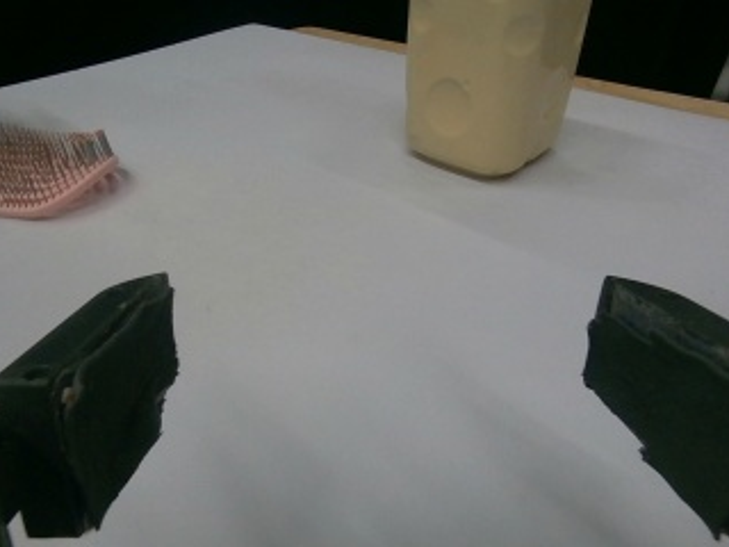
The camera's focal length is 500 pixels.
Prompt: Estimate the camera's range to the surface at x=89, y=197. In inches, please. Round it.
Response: 12 in

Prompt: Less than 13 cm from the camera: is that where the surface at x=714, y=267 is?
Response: no

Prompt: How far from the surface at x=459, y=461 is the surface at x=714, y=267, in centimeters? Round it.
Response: 17 cm

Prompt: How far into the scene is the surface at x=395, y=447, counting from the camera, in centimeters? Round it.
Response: 17 cm

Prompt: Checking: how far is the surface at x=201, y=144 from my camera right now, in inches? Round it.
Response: 14 in

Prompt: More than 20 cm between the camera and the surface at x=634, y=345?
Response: no

